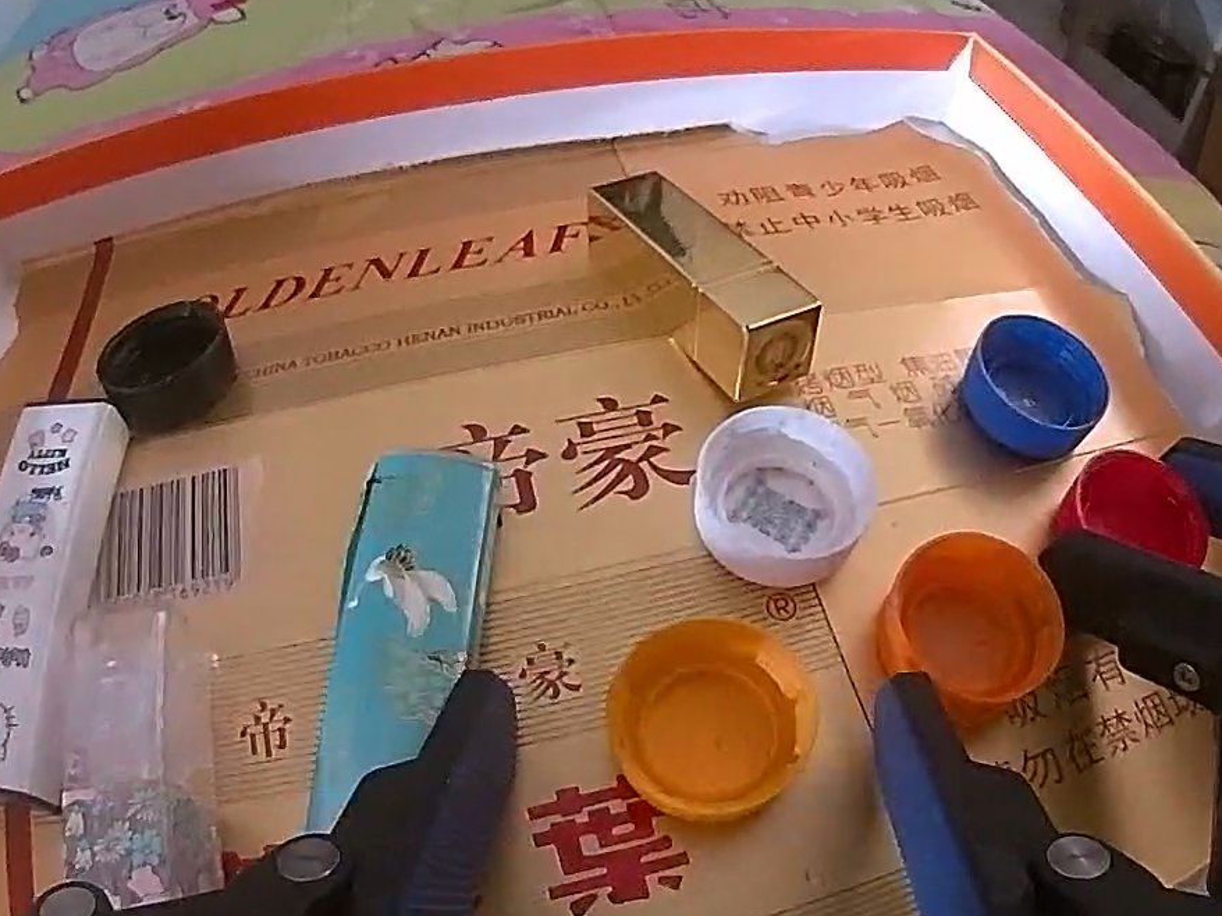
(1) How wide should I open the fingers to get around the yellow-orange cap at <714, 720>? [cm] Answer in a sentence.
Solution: That'd be about 3.1 cm.
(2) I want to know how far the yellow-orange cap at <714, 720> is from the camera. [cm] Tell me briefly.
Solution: Approximately 12.7 cm.
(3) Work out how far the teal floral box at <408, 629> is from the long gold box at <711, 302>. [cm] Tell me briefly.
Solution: Estimated: 7.9 cm.
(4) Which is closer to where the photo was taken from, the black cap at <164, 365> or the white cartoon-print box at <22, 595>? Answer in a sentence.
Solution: I'd say the white cartoon-print box.
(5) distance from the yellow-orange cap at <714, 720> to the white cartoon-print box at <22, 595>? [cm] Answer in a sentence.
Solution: I get 12.1 cm.
